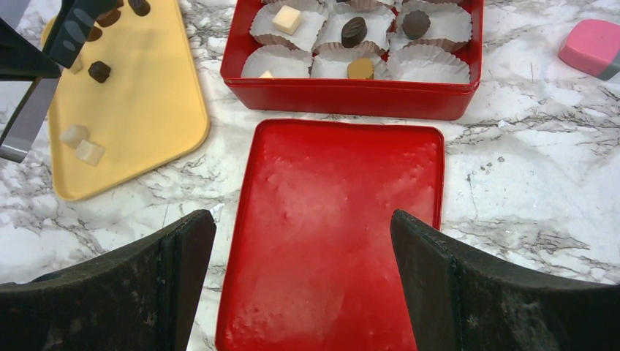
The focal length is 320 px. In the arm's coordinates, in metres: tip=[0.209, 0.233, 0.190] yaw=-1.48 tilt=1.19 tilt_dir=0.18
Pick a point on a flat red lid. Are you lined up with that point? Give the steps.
Flat red lid: pixel (343, 220)
Spot straight below the gripper: (347, 249)
Gap right in the image ~ -0.002 m
Gap up in the image ~ 0.028 m
Image right, in the arm's axes = (cos(yaw), sin(yaw)) = (cos(-1.48), sin(-1.48)) = (0.091, -0.996)
Image up, in the arm's axes = (-sin(yaw), cos(yaw)) = (0.996, 0.091)
Move = gap right * image right + gap up * image up = -0.002 * (0.091, -0.996) + 0.028 * (0.996, 0.091) = (0.028, 0.005) m
New position = tip + move = (0.209, 0.233) + (0.028, 0.005) = (0.237, 0.238) m
Distance to move = sqrt(0.028**2 + 0.005**2) = 0.028 m
Lined up (within 0.02 m)? 0.028 >= 0.02, so no
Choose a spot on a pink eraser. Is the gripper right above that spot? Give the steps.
Pink eraser: pixel (592, 45)
Spot straight below the gripper: (347, 249)
Gap right in the image ~ 0.240 m
Gap up in the image ~ 0.176 m
Image right, in the arm's axes = (cos(yaw), sin(yaw)) = (cos(-1.48), sin(-1.48)) = (0.091, -0.996)
Image up, in the arm's axes = (-sin(yaw), cos(yaw)) = (0.996, 0.091)
Move = gap right * image right + gap up * image up = 0.240 * (0.091, -0.996) + 0.176 * (0.996, 0.091) = (0.197, -0.223) m
New position = tip + move = (0.209, 0.233) + (0.197, -0.223) = (0.406, 0.010) m
Distance to move = sqrt(0.197**2 + (-0.223)**2) = 0.298 m
Lined up (within 0.02 m)? 0.298 >= 0.02, so no
